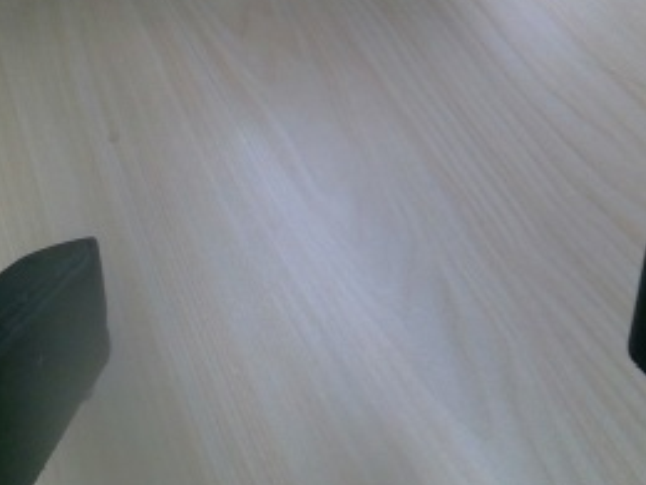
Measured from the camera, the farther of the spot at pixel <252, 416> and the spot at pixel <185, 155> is the spot at pixel <185, 155>.
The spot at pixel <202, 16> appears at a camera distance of 31 cm.
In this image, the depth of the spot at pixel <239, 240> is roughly 25 cm.
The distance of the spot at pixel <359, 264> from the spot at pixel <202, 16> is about 18 cm.
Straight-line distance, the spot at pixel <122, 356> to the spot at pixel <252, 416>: 6 cm.
